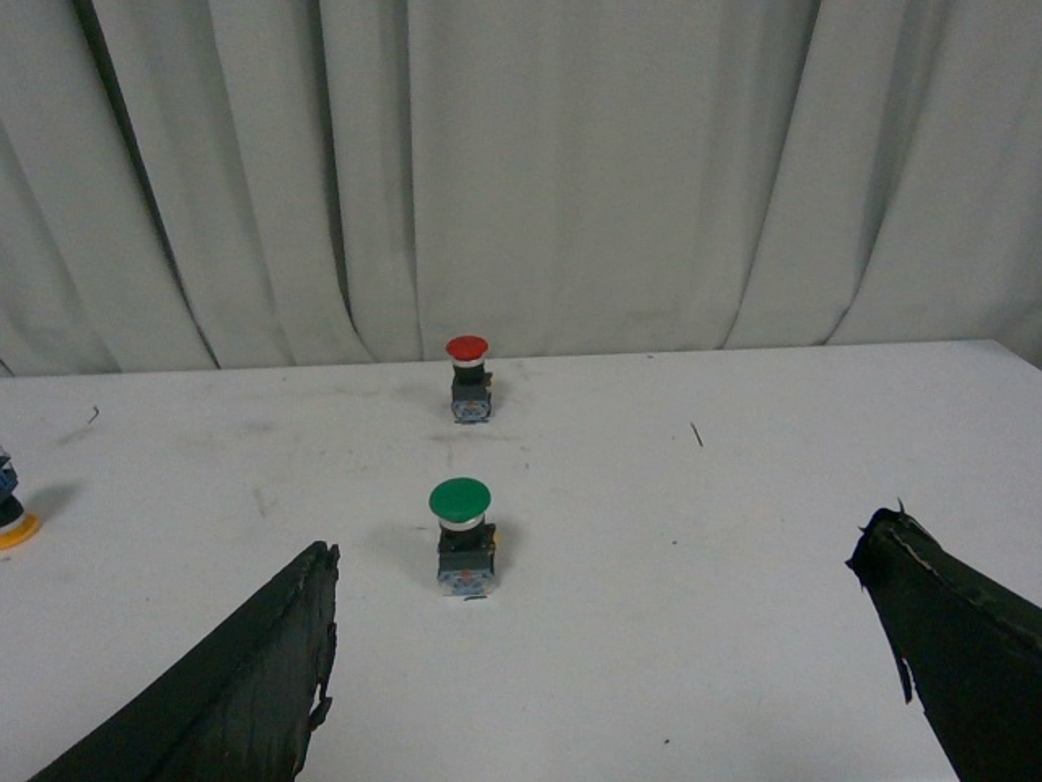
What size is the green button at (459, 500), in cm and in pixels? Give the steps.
Actual size ≈ 3.8 cm
Edges: (430, 500), (490, 500)
Size in the image = 490 - 430 = 60 px
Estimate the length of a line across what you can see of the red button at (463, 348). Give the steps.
Actual size ≈ 3.7 cm
Edges: (446, 348), (487, 348)
Size in the image = 487 - 446 = 41 px
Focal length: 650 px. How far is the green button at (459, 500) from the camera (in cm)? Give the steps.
Distance from the camera = focal length × actual size / size in the image = 650 × 3.8 / 60 = 41.2 cm
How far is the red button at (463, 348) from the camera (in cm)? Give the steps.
Distance from the camera = focal length × actual size / size in the image = 650 × 3.7 / 41 = 58.7 cm
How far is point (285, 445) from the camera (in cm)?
59.3
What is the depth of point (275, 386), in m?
0.688
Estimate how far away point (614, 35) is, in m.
0.528
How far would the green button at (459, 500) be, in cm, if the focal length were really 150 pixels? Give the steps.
Distance from the camera = focal length × actual size / size in the image = 150 × 3.8 / 60 = 9.5 cm
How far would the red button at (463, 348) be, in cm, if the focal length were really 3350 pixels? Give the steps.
Distance from the camera = focal length × actual size / size in the image = 3350 × 3.7 / 41 = 302.3 cm
